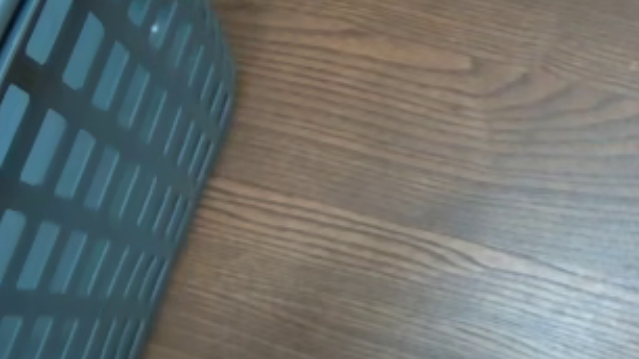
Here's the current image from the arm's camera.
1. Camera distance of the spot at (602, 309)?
The range from the camera to the spot at (602, 309) is 405 mm.
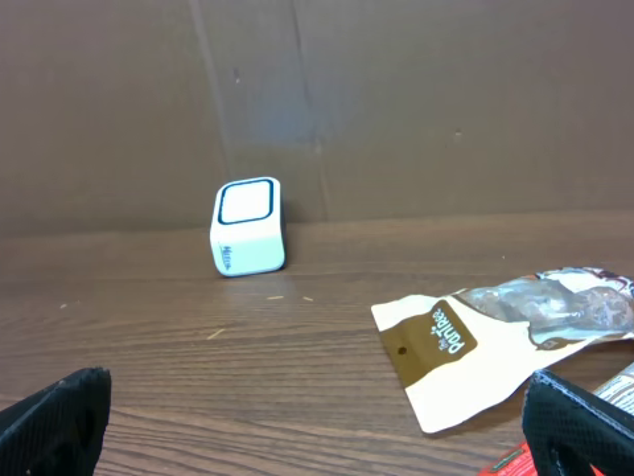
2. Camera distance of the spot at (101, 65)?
The range from the camera to the spot at (101, 65) is 661 mm.
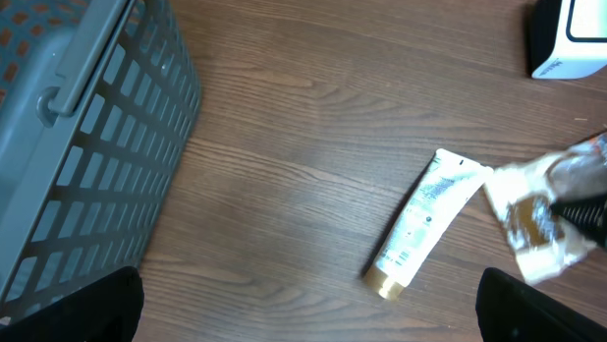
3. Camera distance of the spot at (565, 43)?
The range from the camera to the spot at (565, 43) is 409 mm.
